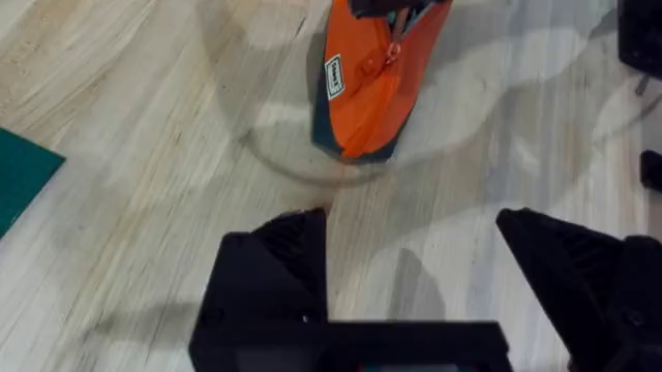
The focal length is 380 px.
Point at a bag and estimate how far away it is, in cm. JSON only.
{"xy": [369, 88], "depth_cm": 29.3}
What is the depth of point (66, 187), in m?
0.29
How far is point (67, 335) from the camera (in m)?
0.26
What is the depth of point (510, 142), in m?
0.40
